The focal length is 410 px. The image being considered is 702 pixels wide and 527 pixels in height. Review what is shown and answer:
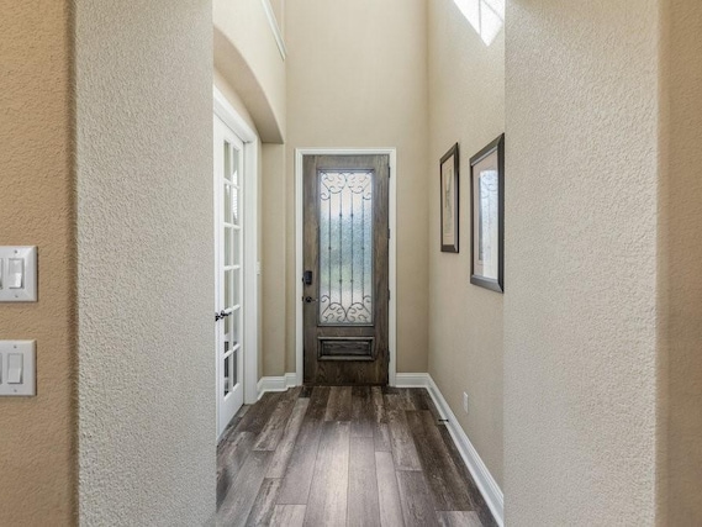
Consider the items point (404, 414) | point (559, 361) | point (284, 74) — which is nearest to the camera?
point (559, 361)

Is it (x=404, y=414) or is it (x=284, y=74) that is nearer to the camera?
(x=404, y=414)

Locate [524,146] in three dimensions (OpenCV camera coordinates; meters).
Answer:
(0.54, -0.37, 1.29)

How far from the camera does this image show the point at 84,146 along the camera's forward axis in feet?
2.88

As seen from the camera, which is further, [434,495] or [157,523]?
[434,495]

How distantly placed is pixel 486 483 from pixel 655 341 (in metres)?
1.67

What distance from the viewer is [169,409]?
4.10 feet

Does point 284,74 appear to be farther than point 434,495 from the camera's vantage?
Yes

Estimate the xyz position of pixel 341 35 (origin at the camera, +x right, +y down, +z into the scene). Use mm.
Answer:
(-92, -2167, 3932)

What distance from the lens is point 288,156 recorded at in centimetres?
394

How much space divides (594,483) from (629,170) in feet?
2.32

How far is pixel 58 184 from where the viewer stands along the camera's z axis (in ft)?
2.78

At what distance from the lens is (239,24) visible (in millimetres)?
2444

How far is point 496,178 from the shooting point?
2010mm

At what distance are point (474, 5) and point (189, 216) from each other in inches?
82.4

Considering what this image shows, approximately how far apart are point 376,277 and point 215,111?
202cm

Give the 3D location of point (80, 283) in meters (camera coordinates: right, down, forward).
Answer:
(-0.56, 0.04, 0.87)

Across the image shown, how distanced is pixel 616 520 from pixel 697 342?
43 cm

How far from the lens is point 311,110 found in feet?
12.9

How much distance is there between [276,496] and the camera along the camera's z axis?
2.15m

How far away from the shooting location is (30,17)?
2.78 ft

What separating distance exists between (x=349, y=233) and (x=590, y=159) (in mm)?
3057

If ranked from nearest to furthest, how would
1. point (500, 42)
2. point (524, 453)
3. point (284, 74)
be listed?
point (524, 453)
point (500, 42)
point (284, 74)
